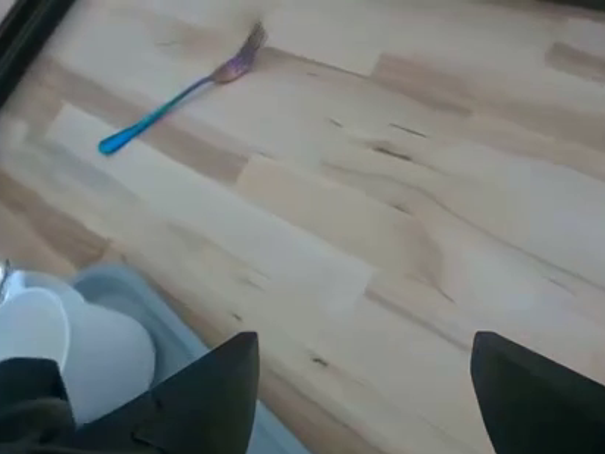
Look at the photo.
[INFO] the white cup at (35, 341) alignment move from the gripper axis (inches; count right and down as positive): (-7.7, 3.8)
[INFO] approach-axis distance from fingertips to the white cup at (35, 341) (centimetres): 17.4
